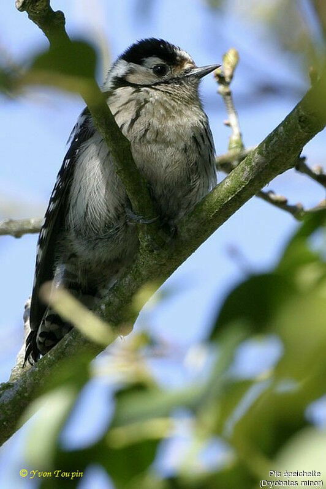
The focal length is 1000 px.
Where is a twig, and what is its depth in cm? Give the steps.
Pixel: (227, 97)
Edges: (226, 52), (235, 148)
Size in the image = sqrt((235 - 226)^2 + (148 - 52)^2) = 96 px
Actual size ≈ 3.6 cm
Depth = focal length * actual size / size in the image = 1000 * 3.6 / 96 = 37.5 cm
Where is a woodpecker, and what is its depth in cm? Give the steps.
Pixel: (98, 190)
Edges: (25, 359), (187, 53)
Size in the image = sqrt((187 - 25)^2 + (359 - 53)^2) = 346 px
Actual size ≈ 12.5 cm
Depth = focal length * actual size / size in the image = 1000 * 12.5 / 346 = 36.1 cm
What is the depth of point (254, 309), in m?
0.180
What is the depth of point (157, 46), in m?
0.409
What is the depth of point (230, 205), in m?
0.291
